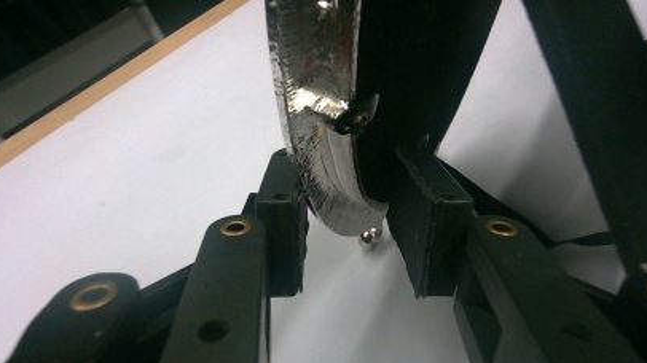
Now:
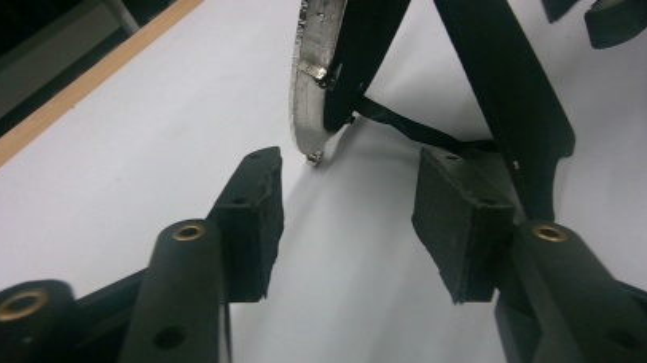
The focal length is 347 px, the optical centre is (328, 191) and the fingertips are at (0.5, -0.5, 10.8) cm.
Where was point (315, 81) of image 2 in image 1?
[330, 123]
